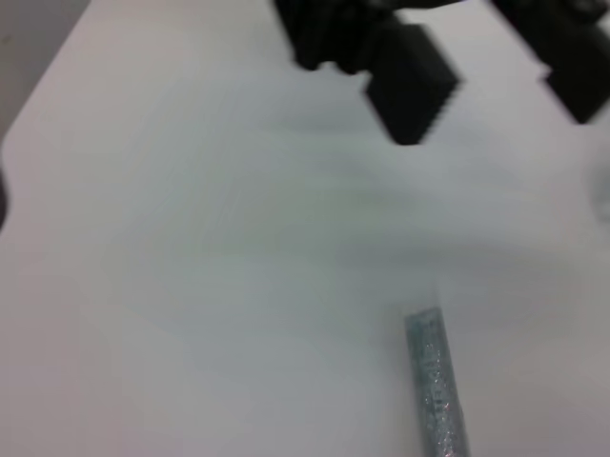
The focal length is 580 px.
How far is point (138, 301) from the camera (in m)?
0.244
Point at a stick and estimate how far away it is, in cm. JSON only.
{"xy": [437, 391], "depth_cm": 21.7}
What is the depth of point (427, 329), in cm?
23.7
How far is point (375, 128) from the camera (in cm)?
33.0
